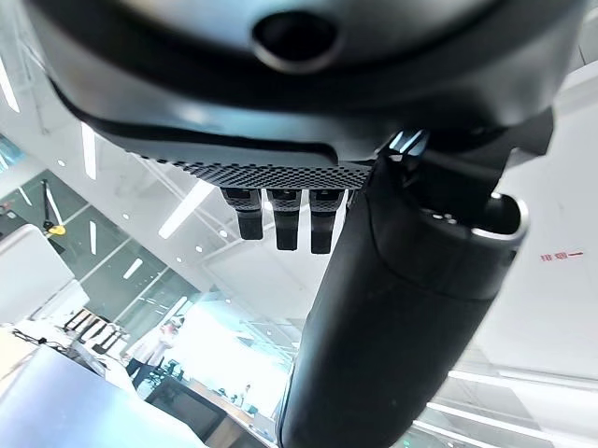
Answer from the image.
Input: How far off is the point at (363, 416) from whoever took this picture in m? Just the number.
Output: 0.073
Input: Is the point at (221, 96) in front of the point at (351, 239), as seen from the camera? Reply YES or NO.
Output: YES
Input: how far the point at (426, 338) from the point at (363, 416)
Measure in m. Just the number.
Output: 0.029
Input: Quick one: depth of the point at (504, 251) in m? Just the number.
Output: 0.054
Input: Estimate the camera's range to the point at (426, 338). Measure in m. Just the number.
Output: 0.061
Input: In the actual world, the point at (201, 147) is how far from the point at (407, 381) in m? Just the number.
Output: 0.070
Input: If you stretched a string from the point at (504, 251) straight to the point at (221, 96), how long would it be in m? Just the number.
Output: 0.057
